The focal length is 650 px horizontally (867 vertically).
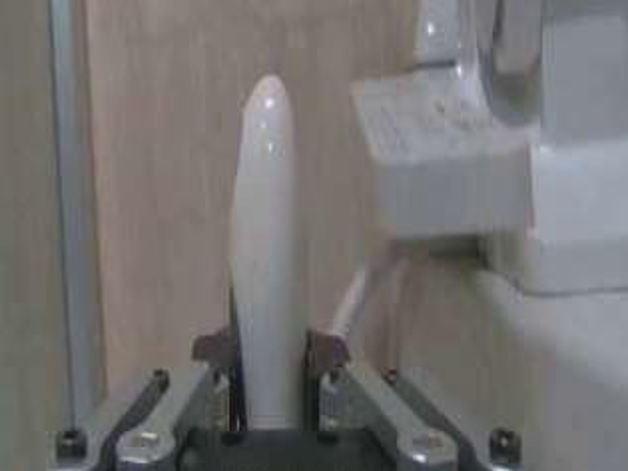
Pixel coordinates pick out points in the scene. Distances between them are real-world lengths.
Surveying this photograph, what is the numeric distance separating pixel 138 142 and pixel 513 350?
0.39 meters

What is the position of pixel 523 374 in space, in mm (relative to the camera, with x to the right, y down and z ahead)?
(104, 52, 348)

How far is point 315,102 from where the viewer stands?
669 mm

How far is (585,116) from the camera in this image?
0.41m

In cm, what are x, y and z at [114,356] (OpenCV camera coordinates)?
(-19.3, 8.7, 60.9)

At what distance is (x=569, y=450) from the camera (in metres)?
0.31

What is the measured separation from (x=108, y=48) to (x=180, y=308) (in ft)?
0.67

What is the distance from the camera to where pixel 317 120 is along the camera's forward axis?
672mm

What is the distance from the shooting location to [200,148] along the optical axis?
24.00 inches

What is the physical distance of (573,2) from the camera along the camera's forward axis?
40.1 centimetres

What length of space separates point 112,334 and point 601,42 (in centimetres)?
45.1

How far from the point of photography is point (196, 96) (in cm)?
61.0

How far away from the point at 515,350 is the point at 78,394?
1.373ft

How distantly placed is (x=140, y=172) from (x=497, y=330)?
1.207 feet

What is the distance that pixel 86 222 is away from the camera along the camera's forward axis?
1.922ft

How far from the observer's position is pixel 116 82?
2.008 ft

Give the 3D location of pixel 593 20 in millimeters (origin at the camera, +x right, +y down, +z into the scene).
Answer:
(167, -98, 403)

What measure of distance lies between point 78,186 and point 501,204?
17.13 inches
